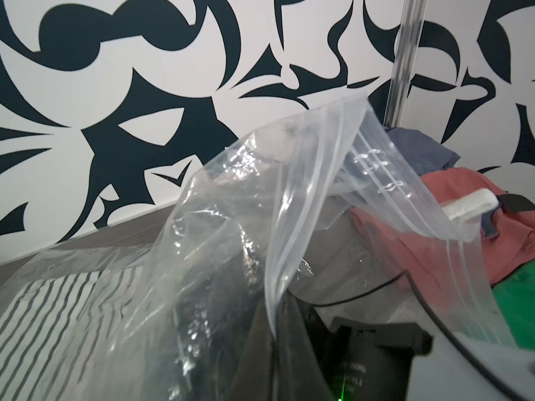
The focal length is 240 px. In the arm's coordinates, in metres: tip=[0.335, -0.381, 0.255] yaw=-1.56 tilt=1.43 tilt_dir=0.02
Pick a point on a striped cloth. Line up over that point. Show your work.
Striped cloth: at (33, 340)
Spot straight below the gripper: (271, 314)
Error right in the picture ~ -0.335 m
Error up in the picture ~ 0.102 m, after correcting for the viewing angle (in raw pixels, the point is below the landing spot)
Picture right, in the arm's axes = (cos(yaw), sin(yaw)) = (cos(-1.56), sin(-1.56)) = (0.011, -1.000)
Picture up, in the arm's axes = (-sin(yaw), cos(yaw)) = (1.000, 0.011)
Move = error right * picture right + error up * picture up = -0.335 * (0.011, -1.000) + 0.102 * (1.000, 0.011) = (0.098, 0.336) m
Goal = tip + move = (0.335, -0.381) + (0.098, 0.336) = (0.433, -0.045) m
Distance to move = sqrt(0.098**2 + 0.336**2) = 0.350 m
Lined up already (within 0.02 m)? 0.350 >= 0.02, so no
